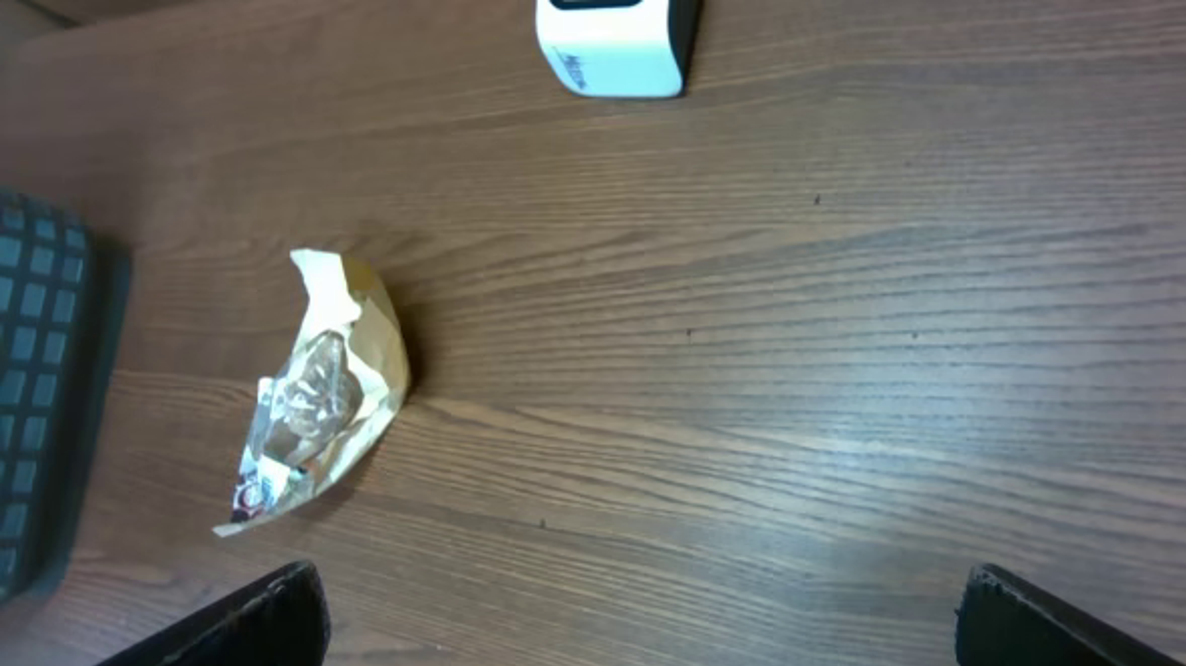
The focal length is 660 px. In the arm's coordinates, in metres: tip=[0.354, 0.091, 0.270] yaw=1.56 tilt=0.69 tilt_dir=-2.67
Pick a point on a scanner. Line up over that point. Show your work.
Scanner: at (613, 47)
Where the gripper would land: (822, 507)
Gap right in the image ≈ -0.110 m
Gap up in the image ≈ 0.273 m
Image right, in the arm's axes = (cos(yaw), sin(yaw)) = (cos(1.56), sin(1.56)) = (0.011, 1.000)
Image up, in the arm's axes = (-sin(yaw), cos(yaw)) = (-1.000, 0.011)
Move = gap right × image right + gap up × image up = -0.110 × (0.011, 1.000) + 0.273 × (-1.000, 0.011) = (-0.274, -0.107) m
Target = tip + move = (0.354, 0.091) + (-0.274, -0.107) = (0.080, -0.016) m
Length of the move = √((-0.274)² + (-0.107)²) = 0.294 m
Lined up to begin with (within 0.02 m)? 0.294 ≥ 0.02, so no
